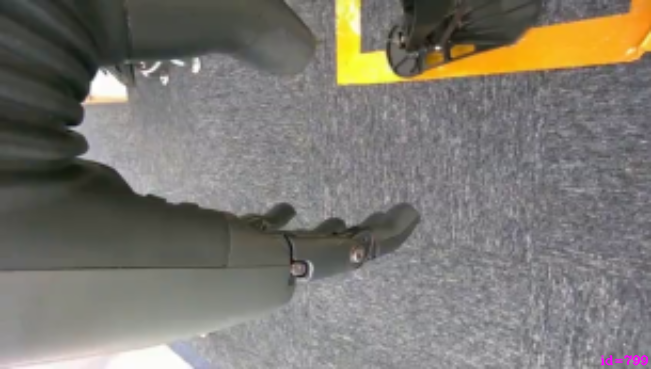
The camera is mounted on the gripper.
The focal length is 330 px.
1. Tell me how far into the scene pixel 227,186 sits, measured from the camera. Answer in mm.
approx. 1076 mm
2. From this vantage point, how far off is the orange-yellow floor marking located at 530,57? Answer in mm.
approx. 505 mm
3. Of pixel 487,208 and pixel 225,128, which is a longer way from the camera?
pixel 225,128
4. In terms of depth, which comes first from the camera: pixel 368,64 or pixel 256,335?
pixel 368,64
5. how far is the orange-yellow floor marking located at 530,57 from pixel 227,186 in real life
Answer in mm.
approx. 874 mm
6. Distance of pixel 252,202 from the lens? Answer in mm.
approx. 1010 mm
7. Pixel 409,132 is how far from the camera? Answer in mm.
approx. 650 mm
